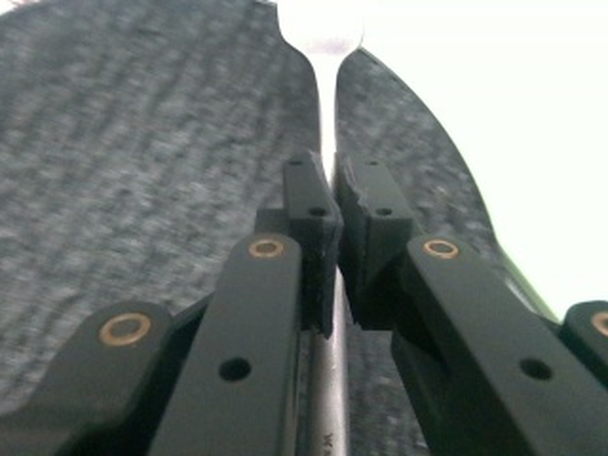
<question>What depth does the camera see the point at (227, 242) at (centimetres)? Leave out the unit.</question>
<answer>13.5</answer>
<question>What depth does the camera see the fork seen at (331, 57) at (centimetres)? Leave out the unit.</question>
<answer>13.1</answer>
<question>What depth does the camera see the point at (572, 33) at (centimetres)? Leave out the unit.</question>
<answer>18.3</answer>
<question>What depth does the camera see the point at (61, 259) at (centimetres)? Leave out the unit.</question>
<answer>12.5</answer>
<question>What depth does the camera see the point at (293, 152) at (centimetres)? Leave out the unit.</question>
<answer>14.1</answer>
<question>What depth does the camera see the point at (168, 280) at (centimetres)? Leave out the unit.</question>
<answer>13.1</answer>
